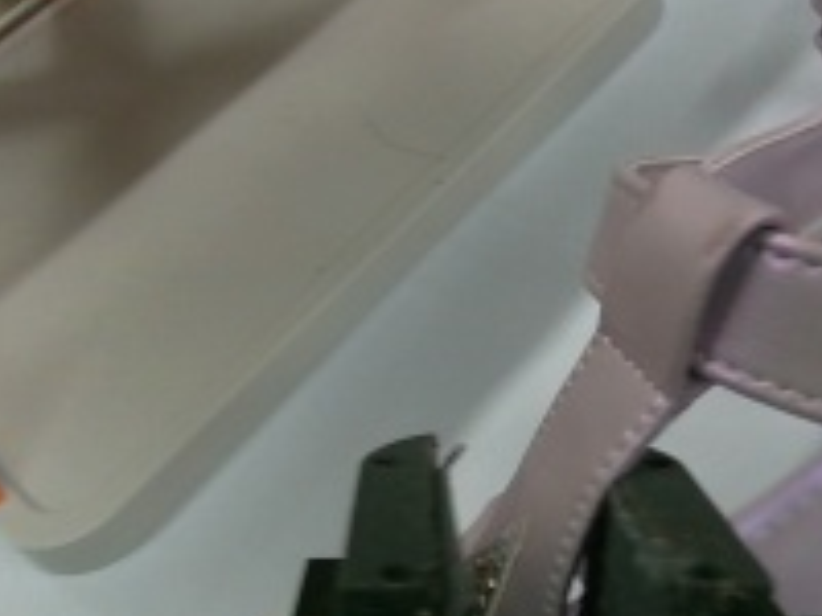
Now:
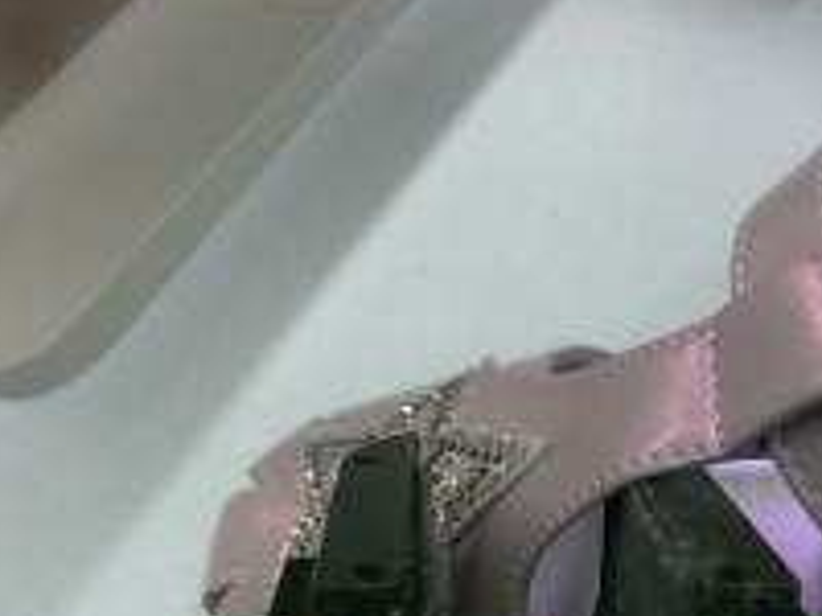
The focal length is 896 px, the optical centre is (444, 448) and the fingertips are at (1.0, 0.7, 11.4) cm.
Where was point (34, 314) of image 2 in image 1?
[86, 481]
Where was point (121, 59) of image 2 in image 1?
[217, 170]
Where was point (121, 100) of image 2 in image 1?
[210, 222]
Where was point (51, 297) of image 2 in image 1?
[105, 463]
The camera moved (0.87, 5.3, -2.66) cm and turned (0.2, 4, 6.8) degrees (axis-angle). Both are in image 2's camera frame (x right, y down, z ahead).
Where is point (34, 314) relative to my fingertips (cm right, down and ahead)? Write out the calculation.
In image 1: (86, 481)
Lens distortion: small
With the camera's turn undone = (86, 481) rotated by (-0.2, -4, -6.8) degrees = (18, 532)
Parallax in y = 532 − 314 = 218 px
Pixels from centre = 532 − 448 = 84 px
Depth = (focal length × move down − pixels from centre × move ahead) ÷ parallax = (896 × 5.3 − 84 × (-2.66)) ÷ 218 = (4748.8 − (-223.44)) ÷ 218 = 4972.24 ÷ 218 = 22.8 cm
Right of the camera = (x − centre x) × depth ÷ focal length = (34 − 444) × 22.8 ÷ 896 = -10.4 cm
Down from the camera = (y − centre y) × depth ÷ focal length = (314 − 448) × 22.8 ÷ 896 = -3.4 cm
From the fingertips = (right, down, depth) − fingertips = (-10.4, -3.4, 22.8) − (1.0, 0.7, 11.4) = (-11.4, -4.1, 11.4) cm
Would closing now pinch that exact spot? no
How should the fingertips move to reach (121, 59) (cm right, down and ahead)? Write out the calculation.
In image 1: (217, 170)
Lens distortion: small
With the camera's turn undone = (217, 170) rotated by (-0.2, -4, -6.8) degrees = (117, 201)
Parallax in y = 201 − 59 = 142 px
Pixels from centre = 201 − 448 = -247 px
Depth = (focal length × move down − pixels from centre × move ahead) ÷ parallax = (896 × 5.3 − (-247) × (-2.66)) ÷ 142 = (4748.8 − 657.02) ÷ 142 = 4091.78 ÷ 142 = 28.8 cm
Right of the camera ≈ -10.5 cm
Down from the camera ≈ -12.6 cm
From the fingertips = (right, down, depth) − fingertips = (-10.5, -12.6, 28.8) − (1.0, 0.7, 11.4) = (-11.5, -13.3, 17.4) cm
Would closing now pinch that exact spot? no
